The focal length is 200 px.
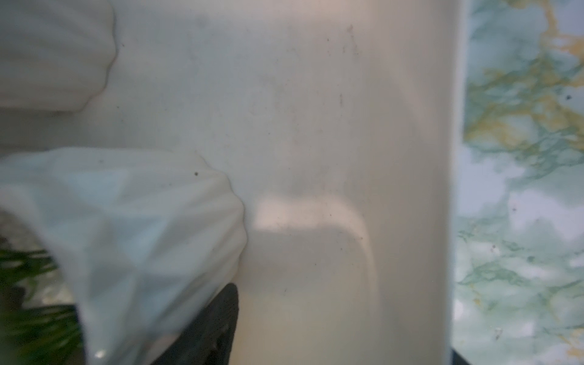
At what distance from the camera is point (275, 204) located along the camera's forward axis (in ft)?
0.396

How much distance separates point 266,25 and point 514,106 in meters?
0.145

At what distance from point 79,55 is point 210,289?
0.391 feet

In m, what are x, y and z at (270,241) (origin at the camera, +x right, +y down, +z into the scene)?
(-0.020, 0.036, 0.125)

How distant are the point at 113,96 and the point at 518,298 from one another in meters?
0.268

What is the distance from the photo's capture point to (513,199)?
122 mm

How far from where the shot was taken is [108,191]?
0.073 metres

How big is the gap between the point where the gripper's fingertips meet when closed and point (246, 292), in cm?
5.3

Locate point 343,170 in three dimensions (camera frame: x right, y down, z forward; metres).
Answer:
(0.023, -0.004, 0.118)

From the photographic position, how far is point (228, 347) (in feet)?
0.256

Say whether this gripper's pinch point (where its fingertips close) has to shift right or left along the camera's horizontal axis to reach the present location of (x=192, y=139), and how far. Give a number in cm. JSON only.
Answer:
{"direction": "left", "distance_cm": 6.3}

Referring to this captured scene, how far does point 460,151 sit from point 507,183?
34mm

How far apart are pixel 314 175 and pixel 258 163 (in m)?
0.032

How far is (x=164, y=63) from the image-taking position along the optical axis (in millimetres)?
110

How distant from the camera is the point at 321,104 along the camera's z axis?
0.110 m

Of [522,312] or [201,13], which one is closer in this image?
[201,13]

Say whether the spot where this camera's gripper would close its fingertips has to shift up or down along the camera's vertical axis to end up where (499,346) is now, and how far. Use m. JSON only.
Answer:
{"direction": "down", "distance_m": 0.053}

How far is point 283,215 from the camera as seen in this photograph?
0.400 feet

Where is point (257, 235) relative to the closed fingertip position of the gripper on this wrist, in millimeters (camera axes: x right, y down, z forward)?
(-28, -18, 29)

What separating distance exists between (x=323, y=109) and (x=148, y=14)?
0.338 ft

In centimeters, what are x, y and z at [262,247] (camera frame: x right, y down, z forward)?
(-2.5, 4.0, 12.5)

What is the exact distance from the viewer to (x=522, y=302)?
5.11 inches

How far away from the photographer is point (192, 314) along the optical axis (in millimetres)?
76
